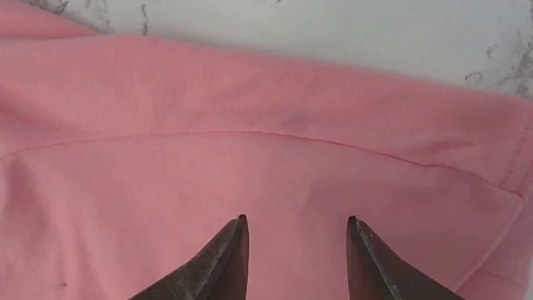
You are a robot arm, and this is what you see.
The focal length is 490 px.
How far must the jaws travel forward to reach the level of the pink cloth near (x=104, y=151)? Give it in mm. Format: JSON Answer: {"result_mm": 53}
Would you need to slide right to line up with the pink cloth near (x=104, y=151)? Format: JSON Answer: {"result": false}
